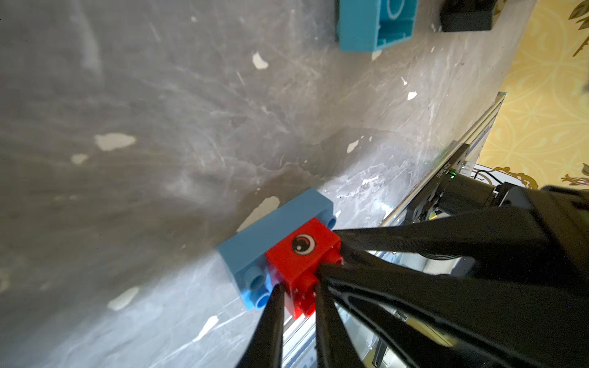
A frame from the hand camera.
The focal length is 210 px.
Do you know how far the fingertips are from the red lego brick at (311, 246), in mm? Answer: The red lego brick is 22 millimeters away.
